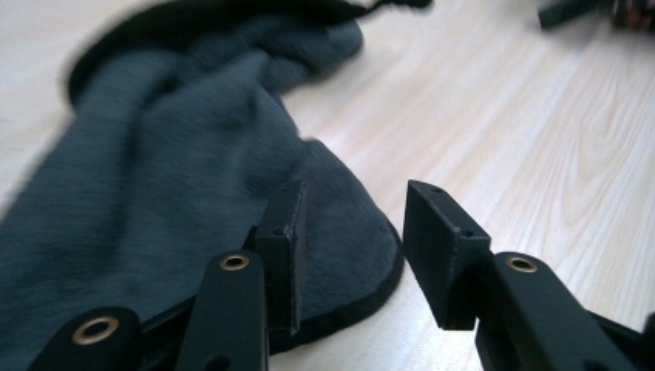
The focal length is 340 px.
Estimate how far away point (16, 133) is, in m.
0.181
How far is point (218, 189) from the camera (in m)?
0.169
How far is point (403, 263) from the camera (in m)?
0.165
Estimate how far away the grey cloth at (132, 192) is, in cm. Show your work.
True size ≈ 15.8 cm
Endpoints: (14, 204), (349, 172)
Size in pixels = √((349 − 14)² + (204 − 172)²) = 337 px
Distance from the camera = focal length × true size / size in pixels = 340 × 15.8 / 337 = 15.9 cm
